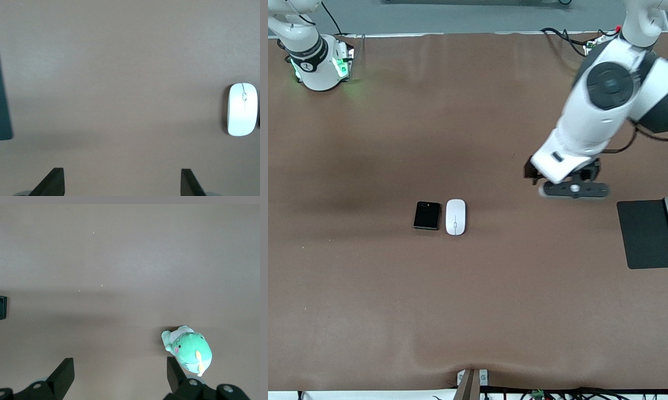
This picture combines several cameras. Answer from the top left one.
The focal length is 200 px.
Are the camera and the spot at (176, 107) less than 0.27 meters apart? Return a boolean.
False
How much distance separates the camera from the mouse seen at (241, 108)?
Approximately 0.391 meters
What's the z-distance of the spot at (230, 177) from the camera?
Approximately 0.438 meters
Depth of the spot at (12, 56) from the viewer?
Approximately 0.417 meters
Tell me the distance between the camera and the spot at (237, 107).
Approximately 0.392 meters
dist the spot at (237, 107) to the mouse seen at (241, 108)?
Approximately 0.009 meters
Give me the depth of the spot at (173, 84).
Approximately 0.415 meters
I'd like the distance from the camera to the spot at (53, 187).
Approximately 0.131 meters
